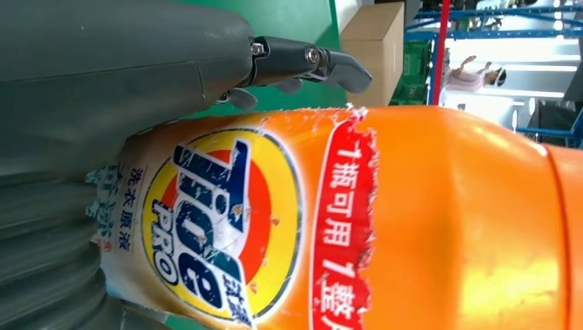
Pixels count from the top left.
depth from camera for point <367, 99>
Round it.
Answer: 90 centimeters.
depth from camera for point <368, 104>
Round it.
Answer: 91 centimeters.
